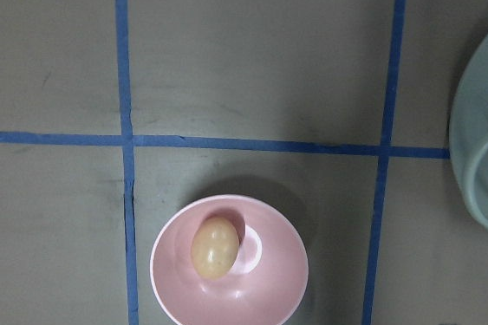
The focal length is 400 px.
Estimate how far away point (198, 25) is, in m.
0.348
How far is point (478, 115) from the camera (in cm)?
31.7
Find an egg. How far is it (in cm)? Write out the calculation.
Pixel: (214, 247)
Edges: (214, 217), (214, 278)
Size in the image = 278 - 217 = 61 px
Real size ≈ 5.5 cm
Distance = focal length * real size / size in the image = 400 * 5.5 / 61 = 36.1 cm
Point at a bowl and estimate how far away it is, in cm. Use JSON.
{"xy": [244, 305], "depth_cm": 38.2}
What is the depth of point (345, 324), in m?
0.418
